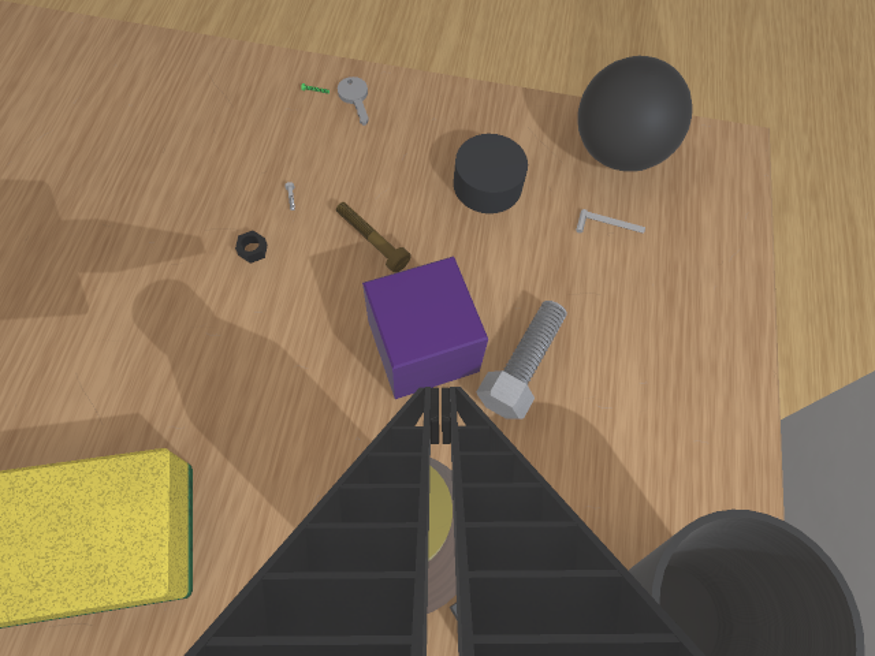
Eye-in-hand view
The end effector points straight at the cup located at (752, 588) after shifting five inches to the right and five inches down.
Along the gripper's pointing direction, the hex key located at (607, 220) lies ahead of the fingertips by nine inches.
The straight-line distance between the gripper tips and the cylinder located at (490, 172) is ten inches.
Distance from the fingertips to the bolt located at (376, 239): nine inches.
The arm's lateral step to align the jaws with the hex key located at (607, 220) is four inches to the right.
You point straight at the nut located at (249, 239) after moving five inches to the left and zero inches up.
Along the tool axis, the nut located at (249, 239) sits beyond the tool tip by nine inches.
